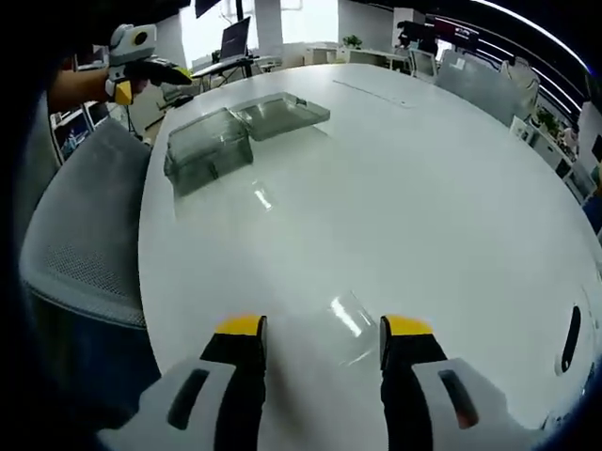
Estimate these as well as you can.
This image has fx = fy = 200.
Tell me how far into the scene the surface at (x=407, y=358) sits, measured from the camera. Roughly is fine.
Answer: Depth: 0.06 m.
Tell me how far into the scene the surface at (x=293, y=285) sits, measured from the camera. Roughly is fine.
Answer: Depth: 0.15 m.
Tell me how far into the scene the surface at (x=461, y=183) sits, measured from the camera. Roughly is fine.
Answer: Depth: 0.22 m.
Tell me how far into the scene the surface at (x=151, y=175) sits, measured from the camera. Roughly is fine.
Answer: Depth: 0.26 m.
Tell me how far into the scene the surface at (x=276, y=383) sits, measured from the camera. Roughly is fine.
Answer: Depth: 0.10 m.
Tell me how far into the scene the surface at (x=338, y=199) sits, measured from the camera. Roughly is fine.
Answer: Depth: 0.20 m.
